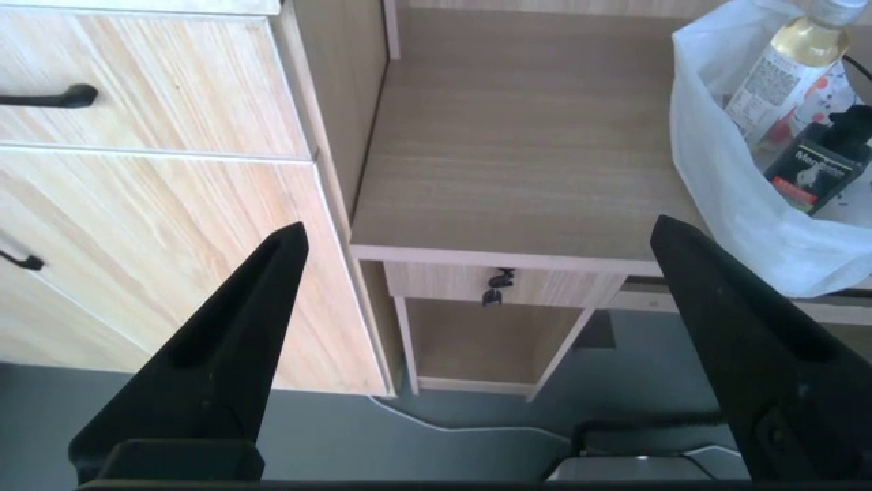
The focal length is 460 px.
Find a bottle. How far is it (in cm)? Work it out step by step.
Location: (810, 42)
Edge pixels: (772, 40), (816, 80)
Size in pixels = √((816 - 772)² + (80 - 40)²) = 59 px
True size ≈ 6.1 cm
Distance from the camera = focal length · true size / size in pixels = 460 · 6.1 / 59 = 47.6 cm
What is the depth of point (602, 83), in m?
0.630
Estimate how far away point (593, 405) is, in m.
1.081
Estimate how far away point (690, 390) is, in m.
1.101
